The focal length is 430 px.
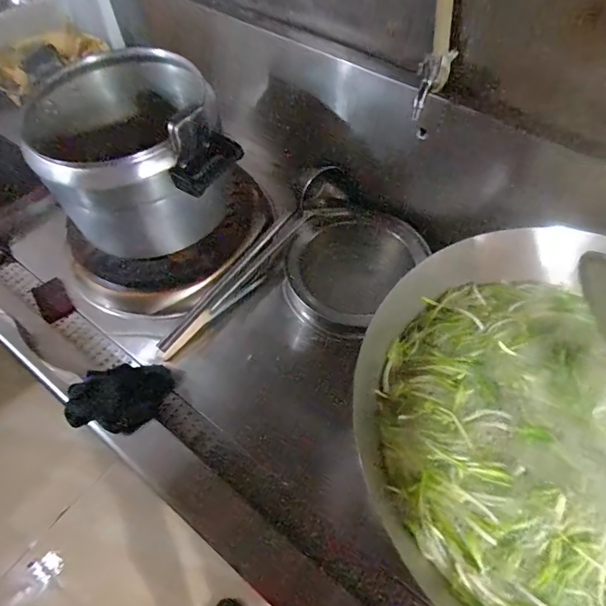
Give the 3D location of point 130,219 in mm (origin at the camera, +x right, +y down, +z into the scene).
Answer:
(-327, -157, 810)

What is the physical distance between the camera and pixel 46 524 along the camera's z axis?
4.293 feet

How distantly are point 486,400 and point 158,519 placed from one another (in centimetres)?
116.9

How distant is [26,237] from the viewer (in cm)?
95.1

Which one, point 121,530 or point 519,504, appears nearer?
point 519,504

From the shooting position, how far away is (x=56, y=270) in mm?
1081

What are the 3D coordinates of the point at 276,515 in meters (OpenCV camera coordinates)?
(-0.049, 0.389, 0.785)

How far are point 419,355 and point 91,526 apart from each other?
125.8 centimetres

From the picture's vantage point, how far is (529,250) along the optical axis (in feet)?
2.222

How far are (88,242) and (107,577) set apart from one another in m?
1.069

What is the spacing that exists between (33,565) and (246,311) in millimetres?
1062

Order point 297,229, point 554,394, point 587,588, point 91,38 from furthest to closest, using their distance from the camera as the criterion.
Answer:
point 91,38
point 297,229
point 554,394
point 587,588

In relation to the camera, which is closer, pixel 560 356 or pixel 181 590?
pixel 560 356

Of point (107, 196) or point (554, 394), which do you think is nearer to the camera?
point (554, 394)

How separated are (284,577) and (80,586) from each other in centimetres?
88.4

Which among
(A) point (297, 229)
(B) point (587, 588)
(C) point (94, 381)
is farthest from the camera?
(A) point (297, 229)

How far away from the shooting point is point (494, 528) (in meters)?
0.504

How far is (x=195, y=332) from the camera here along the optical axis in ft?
2.771

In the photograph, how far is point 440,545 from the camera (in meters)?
0.501

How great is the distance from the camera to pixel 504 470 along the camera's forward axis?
0.540m

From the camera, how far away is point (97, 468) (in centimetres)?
136.9

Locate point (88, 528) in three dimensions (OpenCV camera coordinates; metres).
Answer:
(-0.666, 0.703, 1.332)

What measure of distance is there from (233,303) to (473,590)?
614 mm
